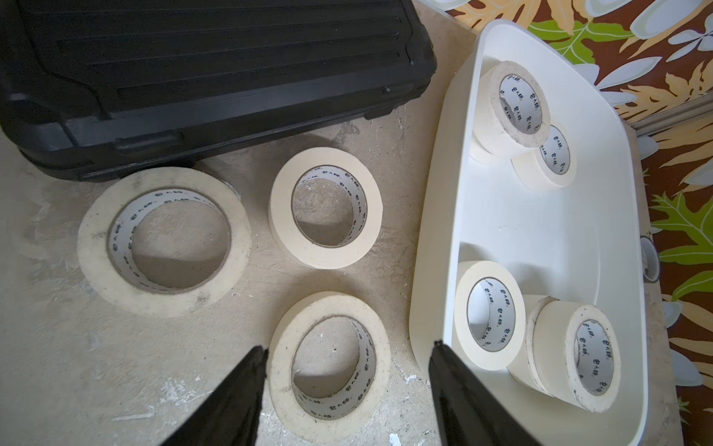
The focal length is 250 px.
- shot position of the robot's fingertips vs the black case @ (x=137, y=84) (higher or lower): lower
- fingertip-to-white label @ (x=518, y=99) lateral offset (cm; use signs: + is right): 24
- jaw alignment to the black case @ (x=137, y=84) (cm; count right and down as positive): [-15, -9]
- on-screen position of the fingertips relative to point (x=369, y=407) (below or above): above
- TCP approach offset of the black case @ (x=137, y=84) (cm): 13
